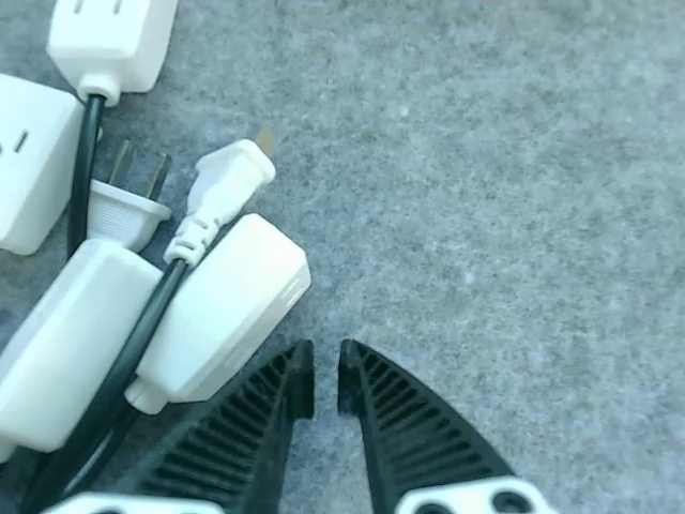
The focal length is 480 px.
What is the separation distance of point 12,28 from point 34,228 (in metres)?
0.08

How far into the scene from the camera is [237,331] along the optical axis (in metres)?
0.12

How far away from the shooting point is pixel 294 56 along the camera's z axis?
0.549 feet

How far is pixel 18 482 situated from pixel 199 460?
0.274ft

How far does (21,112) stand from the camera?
13.7 cm

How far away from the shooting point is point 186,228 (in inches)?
4.94

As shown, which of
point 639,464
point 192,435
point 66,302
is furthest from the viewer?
point 639,464

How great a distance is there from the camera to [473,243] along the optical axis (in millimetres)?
151

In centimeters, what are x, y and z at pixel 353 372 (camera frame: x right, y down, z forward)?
(0.0, 2.7, 11.3)

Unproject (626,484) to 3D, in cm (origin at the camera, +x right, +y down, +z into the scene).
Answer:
(7.6, 6.3, 13.4)

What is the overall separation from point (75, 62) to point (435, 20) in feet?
0.39

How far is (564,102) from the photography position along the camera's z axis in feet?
0.54

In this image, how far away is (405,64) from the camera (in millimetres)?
168

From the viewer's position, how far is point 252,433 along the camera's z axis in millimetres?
95

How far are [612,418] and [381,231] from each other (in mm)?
86

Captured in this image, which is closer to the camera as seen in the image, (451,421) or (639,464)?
(451,421)

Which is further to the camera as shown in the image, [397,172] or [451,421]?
[397,172]
